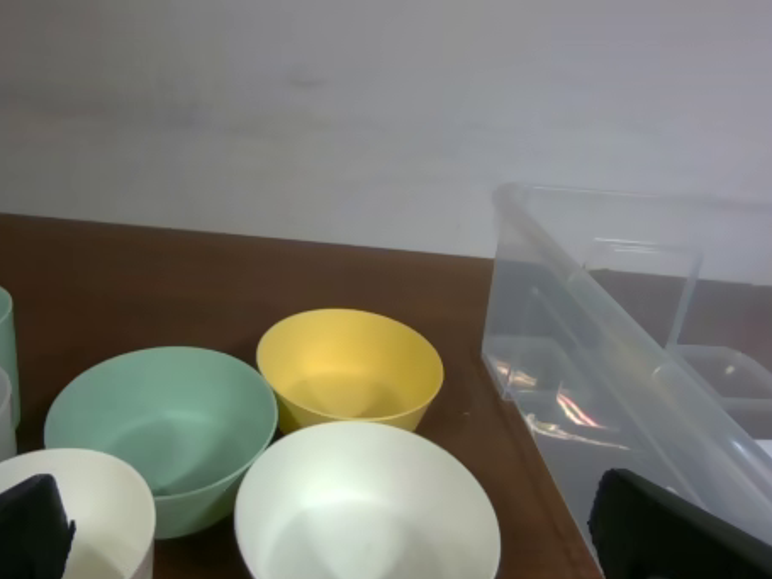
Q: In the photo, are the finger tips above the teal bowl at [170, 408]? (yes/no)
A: No
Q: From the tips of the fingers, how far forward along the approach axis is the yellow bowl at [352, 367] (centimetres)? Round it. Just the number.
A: 28
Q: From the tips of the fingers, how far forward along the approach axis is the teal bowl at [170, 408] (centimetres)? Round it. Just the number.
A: 21
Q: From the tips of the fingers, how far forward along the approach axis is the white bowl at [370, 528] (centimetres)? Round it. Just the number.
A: 14
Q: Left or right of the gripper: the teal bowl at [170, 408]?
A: left
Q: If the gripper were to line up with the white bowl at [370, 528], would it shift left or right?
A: right
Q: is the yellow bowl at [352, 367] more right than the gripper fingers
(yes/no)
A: Yes
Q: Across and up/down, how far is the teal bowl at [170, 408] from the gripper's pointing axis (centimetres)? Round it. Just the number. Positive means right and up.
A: [-10, -14]
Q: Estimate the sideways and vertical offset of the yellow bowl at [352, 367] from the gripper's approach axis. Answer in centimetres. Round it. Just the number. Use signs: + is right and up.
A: [1, -15]
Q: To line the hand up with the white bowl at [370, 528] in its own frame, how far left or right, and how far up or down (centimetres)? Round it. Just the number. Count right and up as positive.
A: [2, -16]
